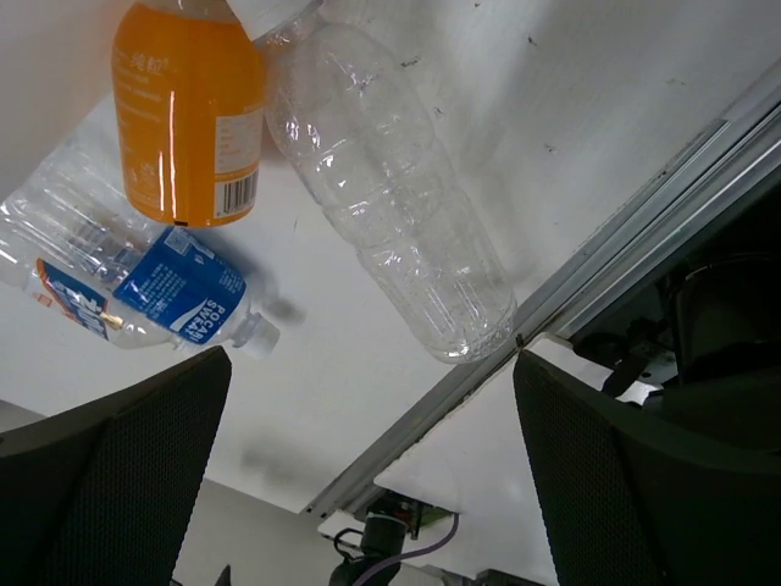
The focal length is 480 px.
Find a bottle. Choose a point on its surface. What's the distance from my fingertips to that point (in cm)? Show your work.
Where the fingertips would meet: pixel (370, 353), depth ≈ 14.9 cm
Bottle: pixel (188, 70), depth ≈ 19.3 cm
Ahead = object depth - fingertip depth = 19.3 - 14.9 = 4.4 cm
Right of the fingertips ≈ -7.6 cm
Down from the fingertips ≈ -11.0 cm
Total distance = √(ahead² + right² + down²) = √(4.4² + (-7.6)² + (-11.0)²) = 14.1 cm
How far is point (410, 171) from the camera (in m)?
0.262
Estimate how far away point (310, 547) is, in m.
0.969
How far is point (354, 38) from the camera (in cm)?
21.6
